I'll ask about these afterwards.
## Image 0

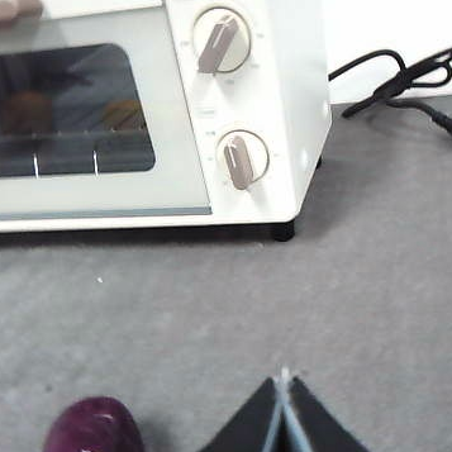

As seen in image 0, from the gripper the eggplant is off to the left.
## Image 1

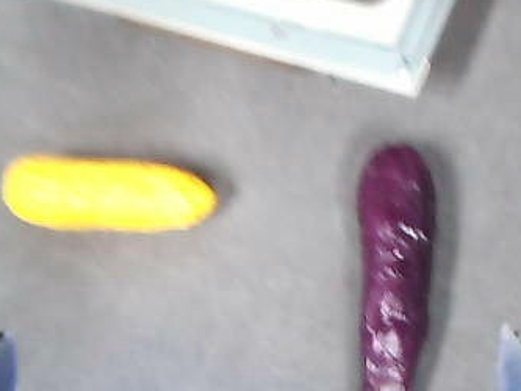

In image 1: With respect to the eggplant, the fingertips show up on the left side of the frame.
